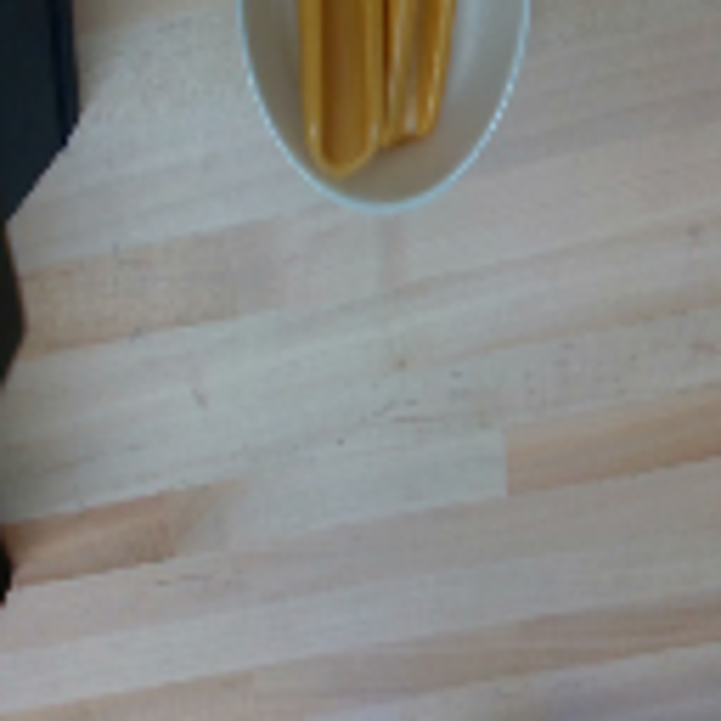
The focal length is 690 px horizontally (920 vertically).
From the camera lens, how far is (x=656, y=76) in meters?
0.316

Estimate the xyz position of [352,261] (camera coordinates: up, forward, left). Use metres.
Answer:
(0.036, 0.345, 0.005)

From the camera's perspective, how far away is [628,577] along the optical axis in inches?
16.58

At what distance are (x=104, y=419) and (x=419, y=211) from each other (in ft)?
0.605

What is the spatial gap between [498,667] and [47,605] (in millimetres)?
272

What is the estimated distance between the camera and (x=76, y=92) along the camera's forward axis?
0.312m

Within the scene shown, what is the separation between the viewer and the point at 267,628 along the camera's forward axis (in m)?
0.418

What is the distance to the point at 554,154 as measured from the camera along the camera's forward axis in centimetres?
33.1

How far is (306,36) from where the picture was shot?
0.292 m

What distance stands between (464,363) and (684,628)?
0.663 ft

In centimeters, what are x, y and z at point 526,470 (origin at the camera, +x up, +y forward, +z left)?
(-4.7, 39.3, -9.3)

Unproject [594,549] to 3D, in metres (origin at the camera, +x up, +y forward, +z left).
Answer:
(-0.084, 0.413, -0.137)

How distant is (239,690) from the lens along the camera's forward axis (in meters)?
0.436

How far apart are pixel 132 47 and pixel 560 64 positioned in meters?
0.190

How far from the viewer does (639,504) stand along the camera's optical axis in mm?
402

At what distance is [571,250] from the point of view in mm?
348

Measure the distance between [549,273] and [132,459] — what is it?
9.13 inches

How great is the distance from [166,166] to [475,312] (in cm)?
16.2
